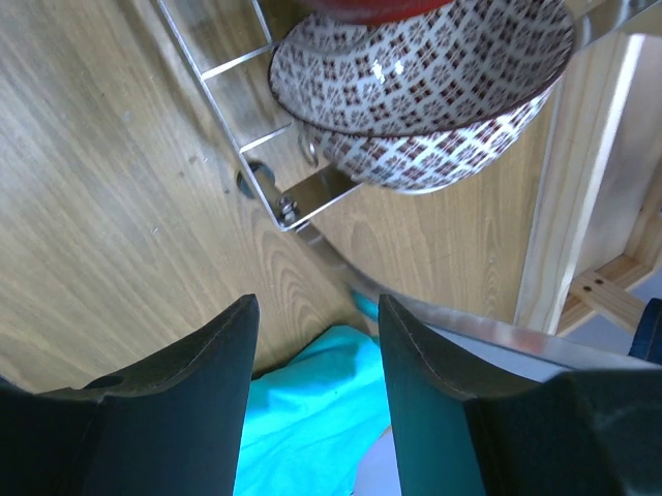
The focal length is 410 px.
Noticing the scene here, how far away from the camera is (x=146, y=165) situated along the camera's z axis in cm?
22.6

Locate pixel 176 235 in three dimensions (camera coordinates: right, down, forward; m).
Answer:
(-0.100, -0.010, 0.257)

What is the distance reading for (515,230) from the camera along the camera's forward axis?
44.6 cm

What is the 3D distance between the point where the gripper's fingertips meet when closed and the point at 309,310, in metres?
0.209

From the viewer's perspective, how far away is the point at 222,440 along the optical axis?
10.1cm

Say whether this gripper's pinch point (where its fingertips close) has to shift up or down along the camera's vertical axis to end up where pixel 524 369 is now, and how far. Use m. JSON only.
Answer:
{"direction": "down", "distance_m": 0.018}

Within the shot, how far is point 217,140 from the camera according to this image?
0.781ft

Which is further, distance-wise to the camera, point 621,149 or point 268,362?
point 621,149

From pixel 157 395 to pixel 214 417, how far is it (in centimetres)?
3.4

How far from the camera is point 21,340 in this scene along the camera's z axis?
244 mm

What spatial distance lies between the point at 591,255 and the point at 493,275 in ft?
0.660

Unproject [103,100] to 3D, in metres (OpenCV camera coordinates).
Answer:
(-0.115, -0.074, 0.200)

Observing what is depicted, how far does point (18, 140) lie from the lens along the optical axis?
0.192 metres

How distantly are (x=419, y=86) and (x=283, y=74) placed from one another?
7.4 centimetres

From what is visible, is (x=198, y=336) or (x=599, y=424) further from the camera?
(x=198, y=336)

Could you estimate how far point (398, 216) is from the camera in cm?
34.6

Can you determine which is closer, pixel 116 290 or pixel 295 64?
pixel 295 64

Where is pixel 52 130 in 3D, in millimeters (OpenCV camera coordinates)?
(-138, -58, 196)

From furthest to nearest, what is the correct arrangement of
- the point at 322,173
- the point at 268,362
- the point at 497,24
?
1. the point at 268,362
2. the point at 322,173
3. the point at 497,24

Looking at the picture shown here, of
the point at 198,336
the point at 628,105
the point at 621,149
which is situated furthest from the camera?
the point at 621,149

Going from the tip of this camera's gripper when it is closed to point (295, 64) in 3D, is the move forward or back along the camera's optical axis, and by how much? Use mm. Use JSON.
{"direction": "forward", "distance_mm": 31}

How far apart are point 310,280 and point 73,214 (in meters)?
0.175

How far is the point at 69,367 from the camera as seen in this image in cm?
27.0

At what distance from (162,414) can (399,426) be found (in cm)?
6.1

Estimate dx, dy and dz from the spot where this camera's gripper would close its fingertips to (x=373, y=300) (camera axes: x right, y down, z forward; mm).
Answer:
(21, -1, 7)

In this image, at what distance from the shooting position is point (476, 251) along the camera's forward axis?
432 mm

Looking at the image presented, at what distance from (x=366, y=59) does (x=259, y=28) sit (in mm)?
62
